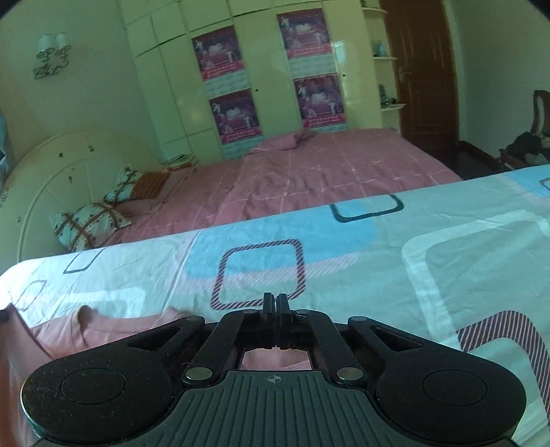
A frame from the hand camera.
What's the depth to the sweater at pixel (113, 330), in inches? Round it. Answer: around 10 inches
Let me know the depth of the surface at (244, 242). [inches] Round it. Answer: around 14 inches
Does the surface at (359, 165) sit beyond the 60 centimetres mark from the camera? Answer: yes
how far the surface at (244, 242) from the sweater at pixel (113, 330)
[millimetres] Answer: around 214 millimetres
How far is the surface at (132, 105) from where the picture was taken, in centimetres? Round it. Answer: around 178 centimetres
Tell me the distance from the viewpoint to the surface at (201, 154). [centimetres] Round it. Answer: around 227 centimetres
